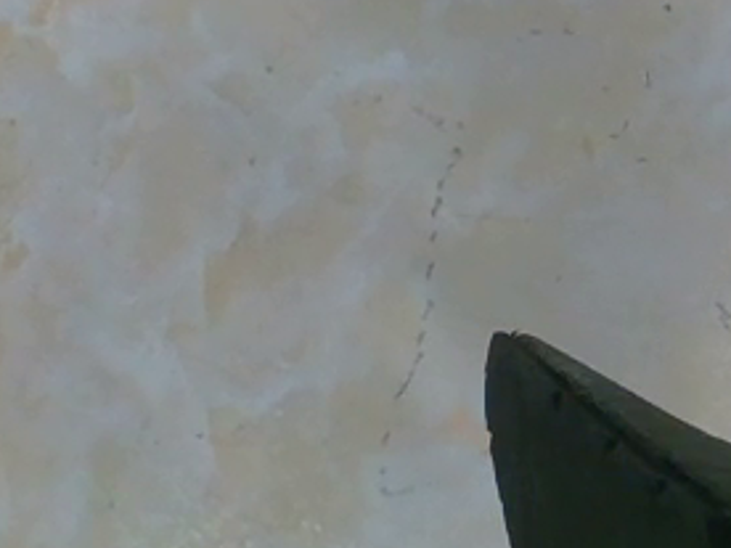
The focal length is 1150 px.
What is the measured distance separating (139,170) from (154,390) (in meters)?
0.04

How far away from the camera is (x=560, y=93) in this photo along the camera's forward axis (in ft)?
0.71

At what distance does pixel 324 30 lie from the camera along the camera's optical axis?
0.22 m

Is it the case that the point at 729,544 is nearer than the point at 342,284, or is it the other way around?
the point at 729,544

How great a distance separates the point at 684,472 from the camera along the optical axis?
10.3 centimetres

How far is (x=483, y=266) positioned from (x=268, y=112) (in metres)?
0.05

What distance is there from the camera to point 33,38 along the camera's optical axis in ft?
0.76

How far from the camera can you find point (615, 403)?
122mm

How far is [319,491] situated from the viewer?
0.23 metres

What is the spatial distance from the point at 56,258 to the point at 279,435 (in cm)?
5.9

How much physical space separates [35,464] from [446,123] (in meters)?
0.11

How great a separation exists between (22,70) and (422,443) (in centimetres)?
11.2

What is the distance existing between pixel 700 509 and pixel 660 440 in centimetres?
1.5

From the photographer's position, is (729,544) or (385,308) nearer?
(729,544)

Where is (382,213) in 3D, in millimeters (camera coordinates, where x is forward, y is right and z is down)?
(224, 2, -12)

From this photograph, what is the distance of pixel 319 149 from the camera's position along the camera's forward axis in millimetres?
225

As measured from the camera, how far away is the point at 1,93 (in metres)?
0.23

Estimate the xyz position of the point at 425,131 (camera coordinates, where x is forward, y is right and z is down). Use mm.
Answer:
(221, 10, -27)

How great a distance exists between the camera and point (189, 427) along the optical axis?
0.767 ft

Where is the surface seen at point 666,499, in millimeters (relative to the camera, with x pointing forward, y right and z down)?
(103, 24, 19)
